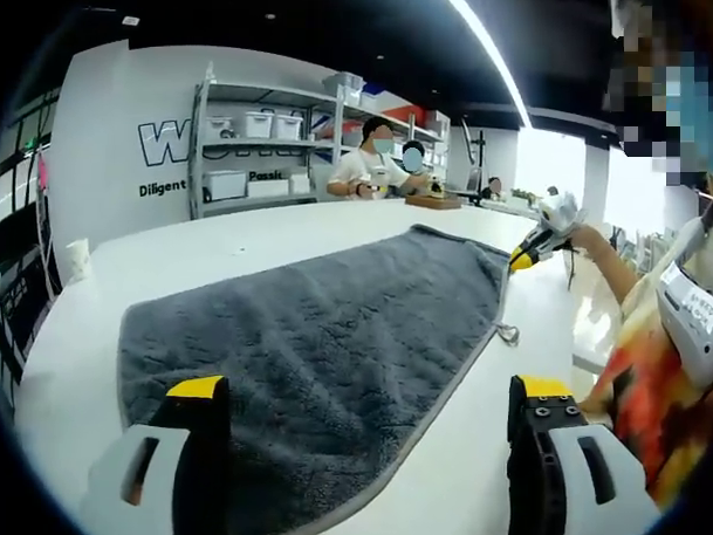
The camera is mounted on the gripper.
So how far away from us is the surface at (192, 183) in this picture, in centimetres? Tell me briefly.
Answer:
The camera is separated from the surface at (192, 183) by 201.5 cm.
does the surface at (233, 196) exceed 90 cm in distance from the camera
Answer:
yes
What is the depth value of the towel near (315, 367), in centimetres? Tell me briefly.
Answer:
The distance from the camera to the towel near (315, 367) is 19.6 cm.
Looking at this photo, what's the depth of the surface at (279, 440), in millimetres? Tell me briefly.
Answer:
The camera is separated from the surface at (279, 440) by 123 mm.
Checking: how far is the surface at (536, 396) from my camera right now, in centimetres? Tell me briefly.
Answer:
From the viewpoint of this photo, the surface at (536, 396) is 7.0 cm away.
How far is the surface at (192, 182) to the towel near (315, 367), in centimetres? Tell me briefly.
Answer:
Taking depth into account, the surface at (192, 182) and the towel near (315, 367) are 262.8 cm apart.
